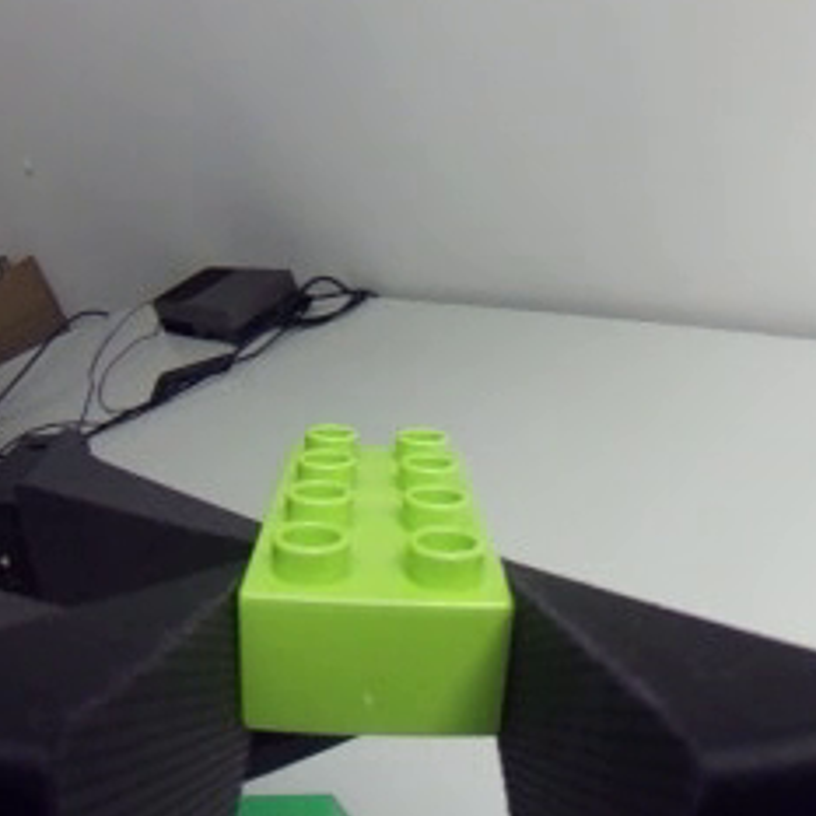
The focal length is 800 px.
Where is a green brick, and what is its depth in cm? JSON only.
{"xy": [372, 597], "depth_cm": 8.5}
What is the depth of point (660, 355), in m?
0.662
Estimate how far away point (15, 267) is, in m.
2.159
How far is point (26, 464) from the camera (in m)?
0.169
